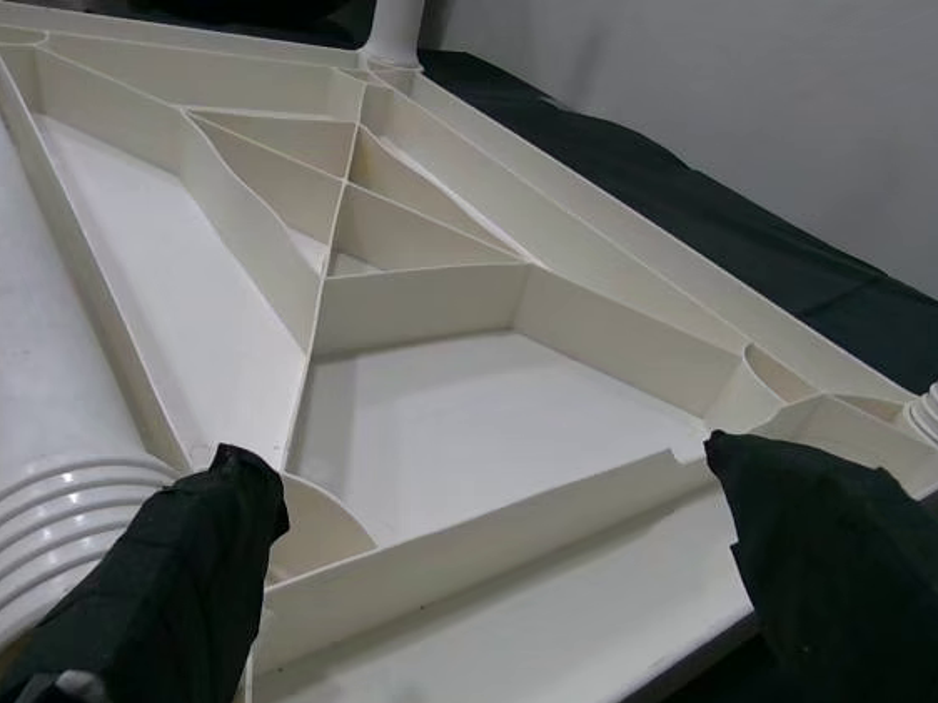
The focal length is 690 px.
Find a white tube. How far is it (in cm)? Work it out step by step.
Location: (389, 49)
Endpoints: (373, 29), (418, 34)
Apparent span = √((418 − 373)² + (34 − 29)²) = 45 px
True span ≈ 3.4 cm
Distance = focal length × true span / apparent span = 690 × 3.4 / 45 = 52.1 cm
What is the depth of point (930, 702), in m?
0.061
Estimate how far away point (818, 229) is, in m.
0.612
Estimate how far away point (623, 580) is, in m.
0.194
